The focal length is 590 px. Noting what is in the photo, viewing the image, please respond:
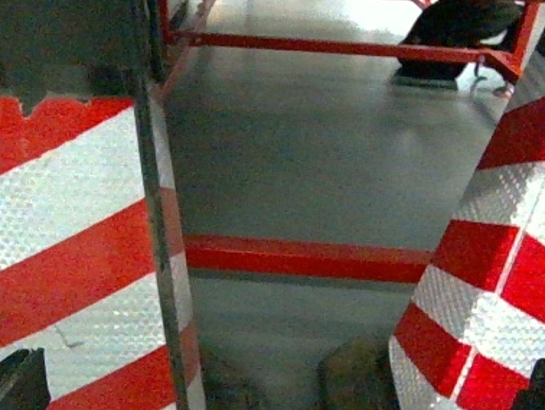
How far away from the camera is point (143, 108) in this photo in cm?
38.7

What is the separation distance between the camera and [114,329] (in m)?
0.45

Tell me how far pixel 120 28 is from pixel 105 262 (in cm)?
16.9

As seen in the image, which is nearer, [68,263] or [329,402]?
[68,263]

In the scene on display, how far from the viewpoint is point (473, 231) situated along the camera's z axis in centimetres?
59.9

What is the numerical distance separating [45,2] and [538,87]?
1.382 feet

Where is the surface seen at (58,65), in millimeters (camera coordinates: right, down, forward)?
(-140, -91, 369)

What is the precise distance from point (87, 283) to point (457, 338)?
37.2 cm

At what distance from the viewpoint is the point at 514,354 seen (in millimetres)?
566

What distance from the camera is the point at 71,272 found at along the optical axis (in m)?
0.42

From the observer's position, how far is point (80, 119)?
0.38 meters

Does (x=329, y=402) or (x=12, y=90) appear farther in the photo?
(x=329, y=402)

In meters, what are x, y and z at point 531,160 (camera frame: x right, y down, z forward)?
(0.226, -0.038, 0.518)

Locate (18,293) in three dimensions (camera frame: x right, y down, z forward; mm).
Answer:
(-194, 68, 421)

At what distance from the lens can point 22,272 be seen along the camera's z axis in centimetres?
41.5

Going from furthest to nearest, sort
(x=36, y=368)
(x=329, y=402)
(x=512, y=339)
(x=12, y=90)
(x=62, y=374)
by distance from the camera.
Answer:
(x=329, y=402) > (x=512, y=339) > (x=62, y=374) > (x=12, y=90) > (x=36, y=368)

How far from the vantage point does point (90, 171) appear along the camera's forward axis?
39.4 centimetres

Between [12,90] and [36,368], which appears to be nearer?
[36,368]

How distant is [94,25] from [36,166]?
10.4cm

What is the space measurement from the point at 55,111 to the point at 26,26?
0.06 metres

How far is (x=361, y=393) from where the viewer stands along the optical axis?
0.80 meters

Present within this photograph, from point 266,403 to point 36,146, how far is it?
1.776 ft

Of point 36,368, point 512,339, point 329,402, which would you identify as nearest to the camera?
point 36,368
